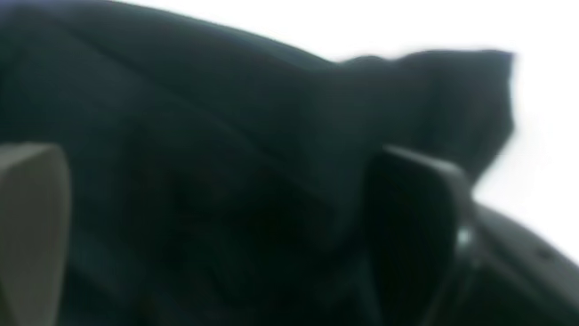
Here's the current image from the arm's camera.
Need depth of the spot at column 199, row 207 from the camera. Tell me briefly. The distance between the lens and the spot at column 199, row 207 is 6.6 in.
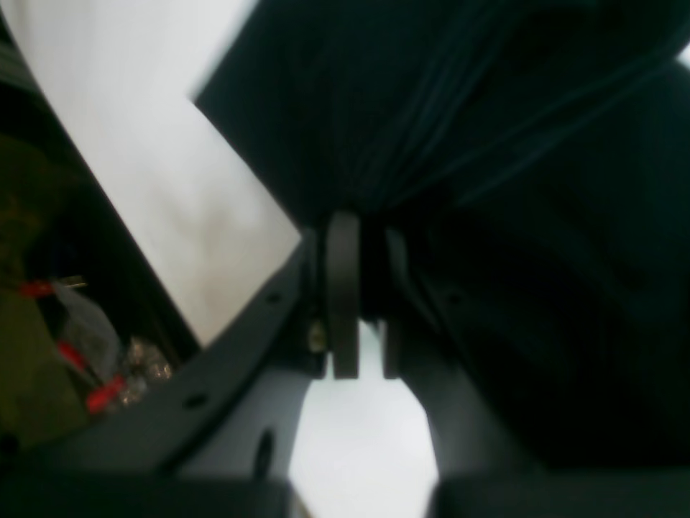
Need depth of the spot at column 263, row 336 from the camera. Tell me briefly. The distance between the lens and the spot at column 263, row 336 is 2.9 in.
